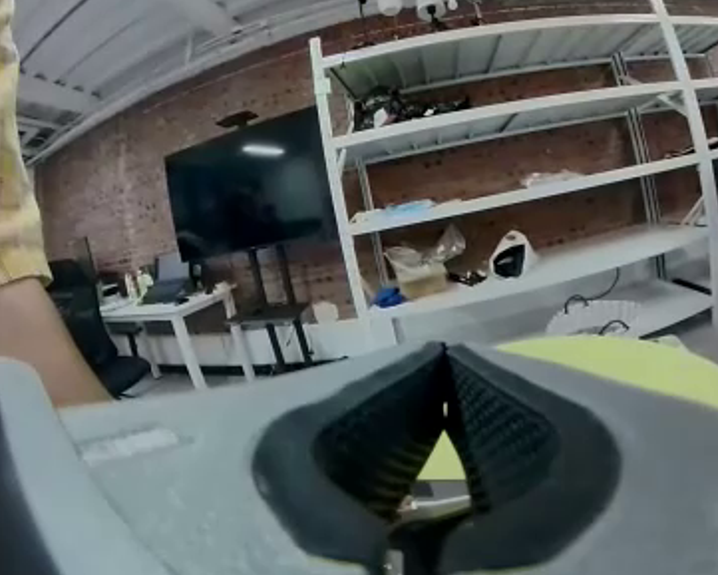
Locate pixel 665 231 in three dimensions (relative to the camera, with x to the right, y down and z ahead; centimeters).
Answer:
(184.6, -21.1, 122.9)

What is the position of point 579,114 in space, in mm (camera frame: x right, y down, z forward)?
(1356, -1026, 1310)

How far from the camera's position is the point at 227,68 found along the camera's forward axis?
2.104 metres

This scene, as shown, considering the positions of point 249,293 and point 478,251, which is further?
point 249,293

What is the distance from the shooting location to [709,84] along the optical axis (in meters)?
0.682

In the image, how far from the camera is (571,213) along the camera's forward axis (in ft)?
5.615

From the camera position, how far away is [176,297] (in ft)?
6.639

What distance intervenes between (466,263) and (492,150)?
81.9 centimetres

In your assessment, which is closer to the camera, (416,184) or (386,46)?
(386,46)

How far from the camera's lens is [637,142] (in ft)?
4.456

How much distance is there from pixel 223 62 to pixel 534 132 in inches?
103.11

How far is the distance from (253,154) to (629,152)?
261.8cm

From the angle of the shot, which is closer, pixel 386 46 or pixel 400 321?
pixel 386 46

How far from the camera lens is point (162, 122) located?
240.3cm

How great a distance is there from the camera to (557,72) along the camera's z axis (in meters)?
1.414

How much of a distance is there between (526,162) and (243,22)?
107.47 inches

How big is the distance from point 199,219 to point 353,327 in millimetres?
1298

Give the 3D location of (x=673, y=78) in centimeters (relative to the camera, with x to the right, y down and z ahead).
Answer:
(241.8, -149.0, 111.5)

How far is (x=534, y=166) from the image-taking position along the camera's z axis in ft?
5.522

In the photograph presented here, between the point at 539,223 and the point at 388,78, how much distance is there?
142.9cm

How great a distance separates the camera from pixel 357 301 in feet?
5.183
